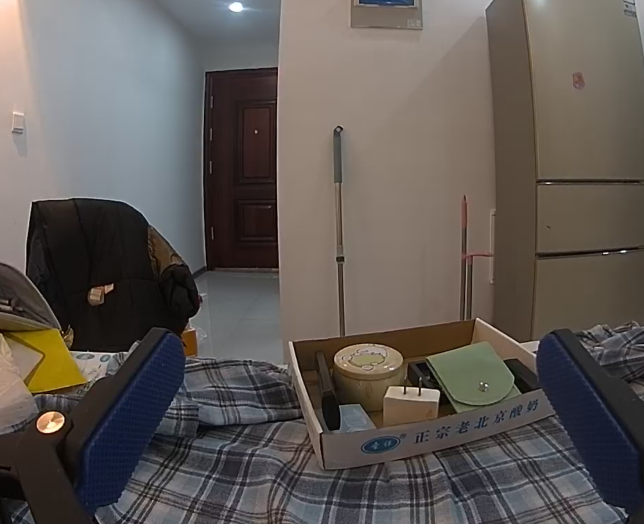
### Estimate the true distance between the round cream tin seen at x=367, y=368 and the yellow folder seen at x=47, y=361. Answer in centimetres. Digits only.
35.4

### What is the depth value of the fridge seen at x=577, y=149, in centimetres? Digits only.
122.1

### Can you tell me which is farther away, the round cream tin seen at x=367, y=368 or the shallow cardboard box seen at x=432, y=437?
round cream tin

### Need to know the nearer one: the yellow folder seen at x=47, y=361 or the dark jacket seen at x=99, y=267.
yellow folder

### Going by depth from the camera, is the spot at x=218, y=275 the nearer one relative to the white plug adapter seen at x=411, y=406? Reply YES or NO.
NO

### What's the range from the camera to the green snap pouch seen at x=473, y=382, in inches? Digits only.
14.9

